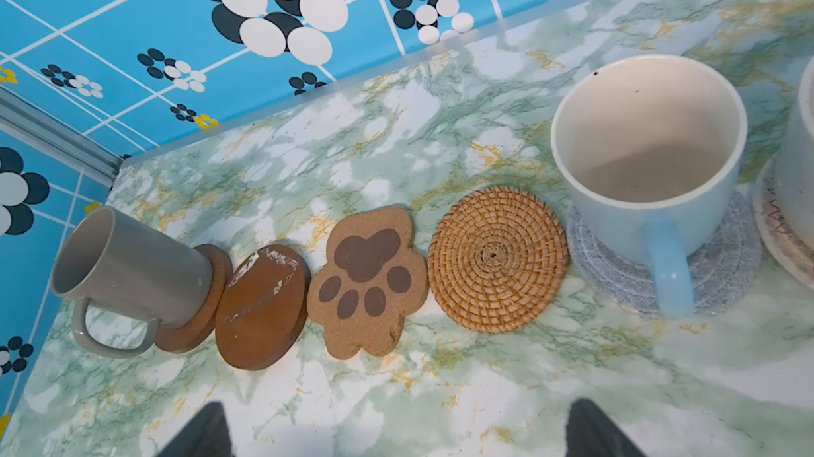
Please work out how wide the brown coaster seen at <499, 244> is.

0.102 m

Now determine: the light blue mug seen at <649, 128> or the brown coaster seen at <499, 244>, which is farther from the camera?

The brown coaster

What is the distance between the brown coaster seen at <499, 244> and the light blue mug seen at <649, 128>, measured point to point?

0.127 m

